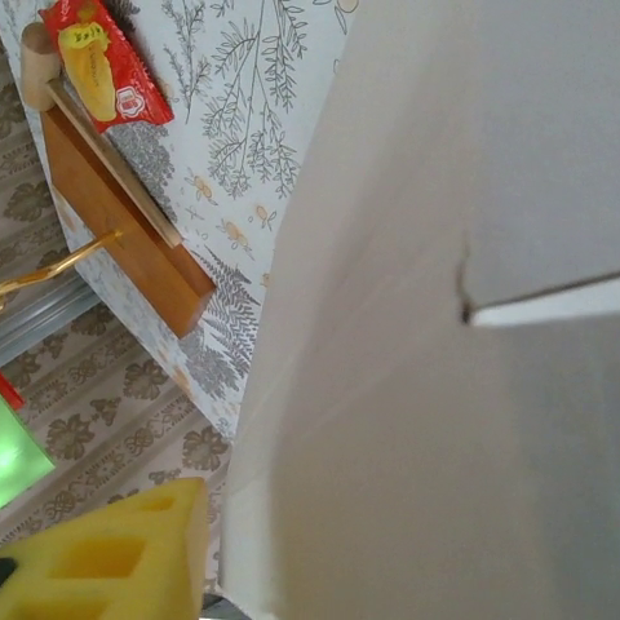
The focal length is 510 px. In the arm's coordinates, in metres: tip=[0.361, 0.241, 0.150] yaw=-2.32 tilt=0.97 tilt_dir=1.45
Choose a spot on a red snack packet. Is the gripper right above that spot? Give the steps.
Red snack packet: pixel (106, 71)
Spot straight below the gripper: (538, 248)
Error right in the image ≈ -0.259 m
Error up in the image ≈ -0.061 m, ignoring height (the point only appears above the landing spot because of the viewpoint)
Image right, in the arm's axes = (cos(yaw), sin(yaw)) = (cos(-2.32), sin(-2.32)) = (-0.681, -0.732)
Image up, in the arm's axes = (-sin(yaw), cos(yaw)) = (0.732, -0.681)
Move = error right × image right + error up × image up = -0.259 × (-0.681, -0.732) + (-0.061) × (0.732, -0.681) = (0.132, 0.231) m
Target = tip + move = (0.361, 0.241) + (0.132, 0.231) = (0.493, 0.472) m
Distance to move = √(0.132² + 0.231²) = 0.266 m
Lined up (within 0.02 m)? 0.266 ≥ 0.02, so no
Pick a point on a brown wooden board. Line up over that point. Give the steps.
Brown wooden board: pixel (169, 278)
Spot straight below the gripper: (538, 248)
Error right in the image ≈ -0.230 m
Error up in the image ≈ -0.225 m
Image right, in the arm's axes = (cos(yaw), sin(yaw)) = (cos(-2.32), sin(-2.32)) = (-0.681, -0.732)
Image up, in the arm's axes = (-sin(yaw), cos(yaw)) = (0.732, -0.681)
Move = error right × image right + error up × image up = -0.230 × (-0.681, -0.732) + (-0.225) × (0.732, -0.681) = (-0.008, 0.322) m
Target = tip + move = (0.361, 0.241) + (-0.008, 0.322) = (0.353, 0.563) m
Distance to move = √((-0.008)² + 0.322²) = 0.322 m
Lined up before the move (within 0.02 m)? 0.322 ≥ 0.02, so no
